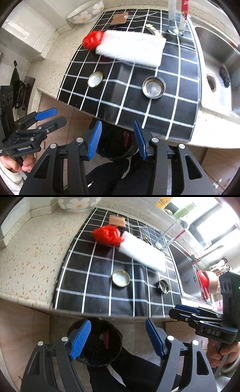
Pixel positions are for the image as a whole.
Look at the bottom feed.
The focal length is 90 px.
- Would a ruler show the gold jar lid @ (120, 277) as wider than 70 millimetres? (yes/no)
- No
- Quick one: depth of the black checked mat @ (95, 280)? Tell me briefly.
- Around 184 millimetres.
- How far back from the lens is the black liner @ (97, 353)? Answer in a sentence.
- It's about 455 millimetres away.
